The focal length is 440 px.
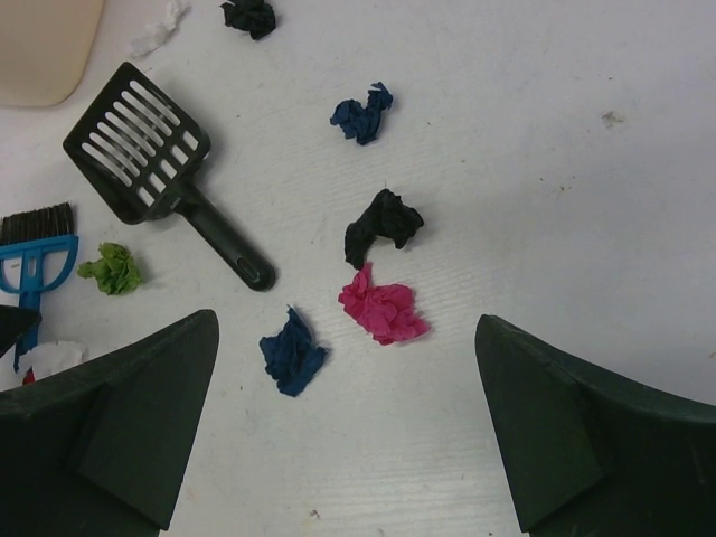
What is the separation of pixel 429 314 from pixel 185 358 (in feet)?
0.618

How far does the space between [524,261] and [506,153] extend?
0.071 m

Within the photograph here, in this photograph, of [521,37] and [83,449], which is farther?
[521,37]

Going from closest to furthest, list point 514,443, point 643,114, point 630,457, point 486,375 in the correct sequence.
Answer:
point 630,457
point 514,443
point 486,375
point 643,114

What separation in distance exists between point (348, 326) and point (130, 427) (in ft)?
0.702

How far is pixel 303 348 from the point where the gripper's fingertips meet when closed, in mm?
155

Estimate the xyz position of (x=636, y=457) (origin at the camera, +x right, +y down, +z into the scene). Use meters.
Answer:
(0.042, 0.029, 0.066)

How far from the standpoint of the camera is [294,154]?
1.103 ft

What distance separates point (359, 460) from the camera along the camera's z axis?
0.285 m

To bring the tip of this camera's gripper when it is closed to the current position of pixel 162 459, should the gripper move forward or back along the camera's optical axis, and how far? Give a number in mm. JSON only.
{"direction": "back", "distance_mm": 42}

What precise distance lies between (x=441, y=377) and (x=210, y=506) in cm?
19.4

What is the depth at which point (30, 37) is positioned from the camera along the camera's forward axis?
0.383 metres

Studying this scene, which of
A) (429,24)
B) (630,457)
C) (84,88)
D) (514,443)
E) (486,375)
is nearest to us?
(630,457)

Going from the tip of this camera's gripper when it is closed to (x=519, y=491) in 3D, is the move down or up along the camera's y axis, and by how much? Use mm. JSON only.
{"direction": "down", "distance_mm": 38}

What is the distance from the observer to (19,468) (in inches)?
2.40

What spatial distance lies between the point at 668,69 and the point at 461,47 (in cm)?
12.6

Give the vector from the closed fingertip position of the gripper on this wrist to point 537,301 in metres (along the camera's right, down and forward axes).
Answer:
(0.112, 0.002, 0.114)

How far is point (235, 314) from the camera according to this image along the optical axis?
333 millimetres

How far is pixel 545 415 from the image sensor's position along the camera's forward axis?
97mm

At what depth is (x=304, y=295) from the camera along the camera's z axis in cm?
31.6

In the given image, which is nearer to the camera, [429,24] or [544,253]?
[544,253]

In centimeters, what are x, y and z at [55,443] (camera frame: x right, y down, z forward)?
(-4.7, 2.8, 6.8)

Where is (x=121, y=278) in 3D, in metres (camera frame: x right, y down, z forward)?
(-0.196, 0.009, 0.366)

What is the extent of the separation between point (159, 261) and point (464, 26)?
0.973 ft

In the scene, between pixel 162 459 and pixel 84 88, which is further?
pixel 84 88

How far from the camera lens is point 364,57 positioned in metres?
0.328

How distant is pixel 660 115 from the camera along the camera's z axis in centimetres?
25.5
